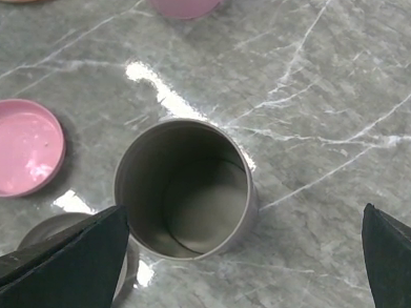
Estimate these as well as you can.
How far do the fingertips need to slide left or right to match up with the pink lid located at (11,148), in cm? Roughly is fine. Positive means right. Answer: -28
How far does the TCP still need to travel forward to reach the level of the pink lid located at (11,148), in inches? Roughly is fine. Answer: 9
